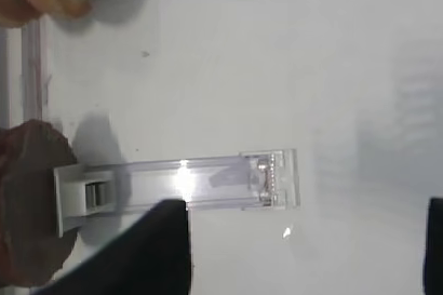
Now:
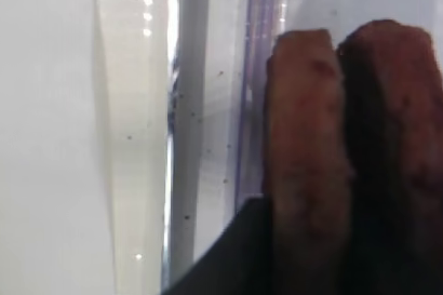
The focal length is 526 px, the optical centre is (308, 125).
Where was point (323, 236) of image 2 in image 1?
moved
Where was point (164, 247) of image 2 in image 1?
out of view
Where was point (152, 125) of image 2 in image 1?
out of view
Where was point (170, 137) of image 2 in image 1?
out of view
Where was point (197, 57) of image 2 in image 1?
hidden
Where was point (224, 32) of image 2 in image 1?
hidden
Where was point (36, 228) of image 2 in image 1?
out of view
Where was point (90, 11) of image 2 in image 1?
out of view
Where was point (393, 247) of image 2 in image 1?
on the gripper
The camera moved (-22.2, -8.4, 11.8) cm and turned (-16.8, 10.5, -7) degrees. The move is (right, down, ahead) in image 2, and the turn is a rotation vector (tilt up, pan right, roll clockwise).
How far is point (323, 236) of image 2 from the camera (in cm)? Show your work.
Same point in image 1: it moved, so can't triangulate
Depth by eye ≈ 9.8 cm
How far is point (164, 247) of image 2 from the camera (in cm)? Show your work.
Same point in image 1: out of view, so can't triangulate
Depth by eye ≈ 19.5 cm
